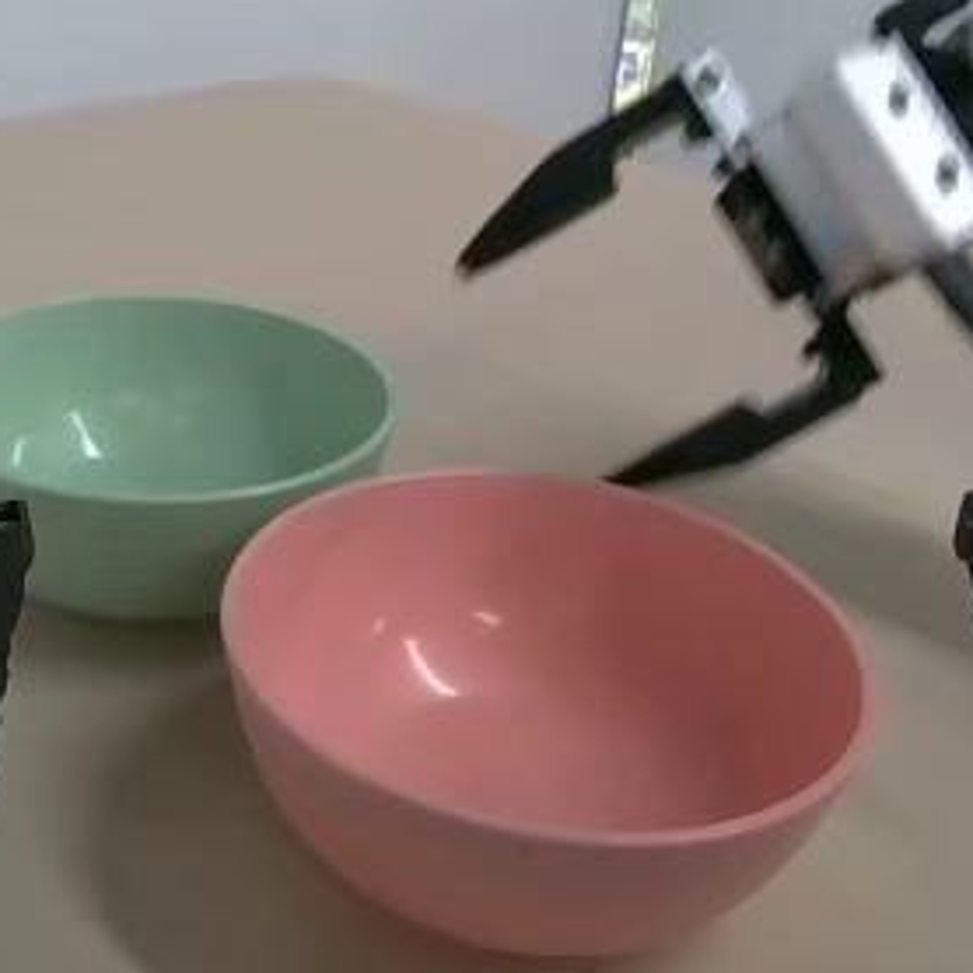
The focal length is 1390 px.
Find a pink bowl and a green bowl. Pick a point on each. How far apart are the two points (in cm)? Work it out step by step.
Pink bowl: at (547, 705), depth ≈ 33.0 cm
Green bowl: at (155, 425), depth ≈ 42.8 cm
Offset across the image ≈ 12.8 cm
Depth offset = 42.8 - 33.0 = 9.8 cm
Straight-line distance = √(offset across the image² + depth offset²) = √(12.8² + 9.8²) = 16.1 cm
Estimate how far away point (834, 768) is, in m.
0.247
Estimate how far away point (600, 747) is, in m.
0.318
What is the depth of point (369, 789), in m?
0.236
